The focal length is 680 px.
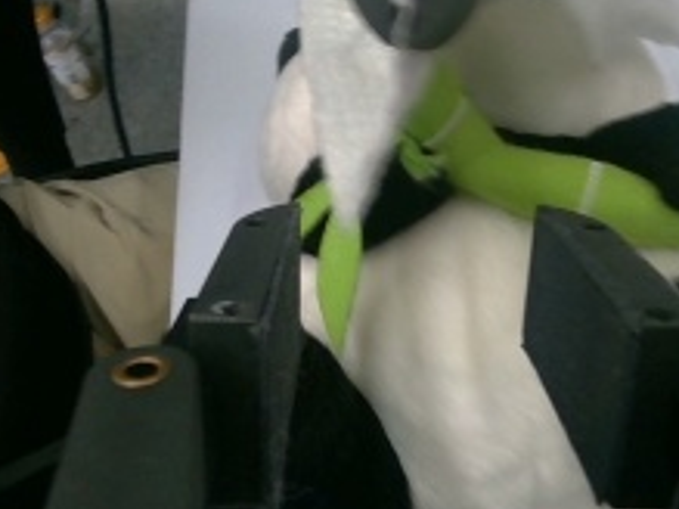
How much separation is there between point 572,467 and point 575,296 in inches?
2.84

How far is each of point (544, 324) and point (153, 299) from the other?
1.149 ft

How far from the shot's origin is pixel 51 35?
1.212 meters

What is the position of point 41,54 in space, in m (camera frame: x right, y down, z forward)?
(-0.242, -0.163, 0.540)

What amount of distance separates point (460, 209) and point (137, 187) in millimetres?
343

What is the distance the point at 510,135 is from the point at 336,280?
2.89 inches

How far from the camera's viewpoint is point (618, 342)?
0.233ft

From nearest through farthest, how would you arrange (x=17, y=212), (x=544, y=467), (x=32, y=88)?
(x=544, y=467)
(x=17, y=212)
(x=32, y=88)

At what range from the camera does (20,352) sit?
0.359 m

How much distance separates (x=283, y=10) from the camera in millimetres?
369

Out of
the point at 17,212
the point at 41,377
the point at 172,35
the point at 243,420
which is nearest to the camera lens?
the point at 243,420

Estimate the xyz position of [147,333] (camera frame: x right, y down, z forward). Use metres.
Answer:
(-0.117, 0.048, 0.416)

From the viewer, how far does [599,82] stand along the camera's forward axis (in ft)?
0.616

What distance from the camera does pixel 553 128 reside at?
0.185 meters

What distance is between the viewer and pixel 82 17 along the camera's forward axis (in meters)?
1.442

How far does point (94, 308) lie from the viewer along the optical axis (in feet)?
1.368

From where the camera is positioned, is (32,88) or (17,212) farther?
(32,88)

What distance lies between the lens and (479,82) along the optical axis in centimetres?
18.4

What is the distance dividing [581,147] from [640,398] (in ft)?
0.396

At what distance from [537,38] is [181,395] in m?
0.155

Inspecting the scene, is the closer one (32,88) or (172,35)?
(32,88)

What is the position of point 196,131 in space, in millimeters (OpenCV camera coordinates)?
(-70, -61, 332)
